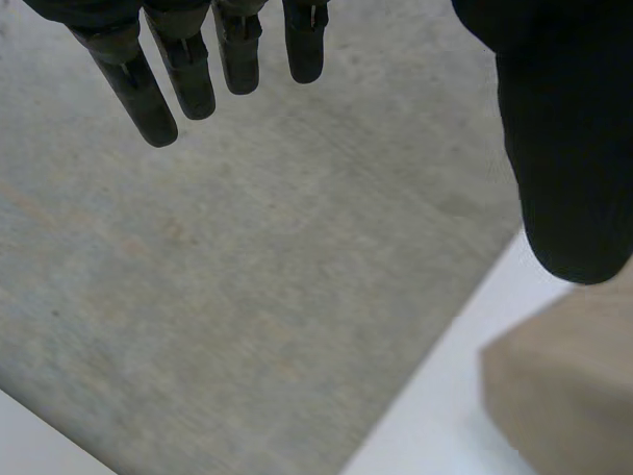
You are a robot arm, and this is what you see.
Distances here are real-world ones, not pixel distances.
The straight-line distance between pixel (474, 115) and pixel (470, 96) is 2.9 centimeters.
From the lens, pixel (470, 96) is about 61.3 centimeters away.
The photo places pixel (234, 189) at a depth of 59.6 centimeters.
Pixel (362, 97) and pixel (471, 119) are 16.7 centimeters apart.
